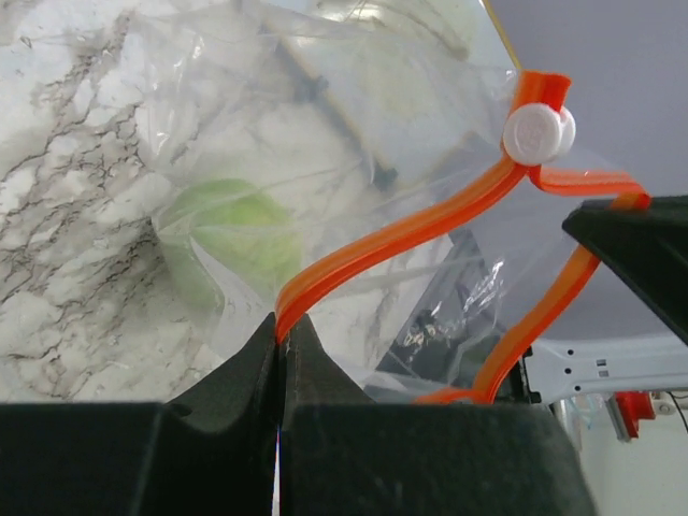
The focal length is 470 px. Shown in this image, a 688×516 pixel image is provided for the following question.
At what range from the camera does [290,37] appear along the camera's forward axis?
50.2 cm

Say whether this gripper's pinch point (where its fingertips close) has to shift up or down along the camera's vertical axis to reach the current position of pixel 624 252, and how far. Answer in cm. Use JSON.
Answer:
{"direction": "up", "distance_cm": 2.3}

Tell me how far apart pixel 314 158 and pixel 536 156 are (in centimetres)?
41.2

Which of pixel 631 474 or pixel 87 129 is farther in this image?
pixel 631 474

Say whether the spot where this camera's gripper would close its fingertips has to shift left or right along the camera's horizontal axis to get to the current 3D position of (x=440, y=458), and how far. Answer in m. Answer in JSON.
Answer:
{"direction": "right", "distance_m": 0.026}

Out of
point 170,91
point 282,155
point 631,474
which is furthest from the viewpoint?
point 631,474

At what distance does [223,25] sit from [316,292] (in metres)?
0.416

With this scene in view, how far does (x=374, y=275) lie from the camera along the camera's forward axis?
57.7 centimetres

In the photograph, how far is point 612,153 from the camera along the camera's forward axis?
642mm

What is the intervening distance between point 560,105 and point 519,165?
0.058ft

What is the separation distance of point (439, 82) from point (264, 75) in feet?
0.702

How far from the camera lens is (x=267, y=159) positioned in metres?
0.465

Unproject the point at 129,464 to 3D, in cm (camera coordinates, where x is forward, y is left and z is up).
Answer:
(3.0, 1.4, -1.4)

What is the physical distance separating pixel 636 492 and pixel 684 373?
103.1 centimetres

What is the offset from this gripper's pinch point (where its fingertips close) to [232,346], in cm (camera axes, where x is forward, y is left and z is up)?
(23.3, 7.4, -5.3)

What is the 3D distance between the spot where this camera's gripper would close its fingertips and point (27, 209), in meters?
0.234

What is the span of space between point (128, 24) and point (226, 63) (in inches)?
3.88

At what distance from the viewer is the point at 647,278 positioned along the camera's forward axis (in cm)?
22.0

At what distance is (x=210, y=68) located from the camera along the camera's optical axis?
1.403ft

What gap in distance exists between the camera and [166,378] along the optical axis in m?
0.335

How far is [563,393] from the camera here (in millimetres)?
466

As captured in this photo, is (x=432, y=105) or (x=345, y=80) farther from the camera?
(x=432, y=105)

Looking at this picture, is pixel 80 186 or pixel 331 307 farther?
pixel 331 307

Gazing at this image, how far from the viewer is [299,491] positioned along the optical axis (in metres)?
0.030

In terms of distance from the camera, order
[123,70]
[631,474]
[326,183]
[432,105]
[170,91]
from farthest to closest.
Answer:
[631,474] → [432,105] → [326,183] → [170,91] → [123,70]

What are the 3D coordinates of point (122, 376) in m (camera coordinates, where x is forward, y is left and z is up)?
(0.309, 0.154, -0.082)

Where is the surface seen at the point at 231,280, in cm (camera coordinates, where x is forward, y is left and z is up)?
(37.9, 9.3, -1.8)
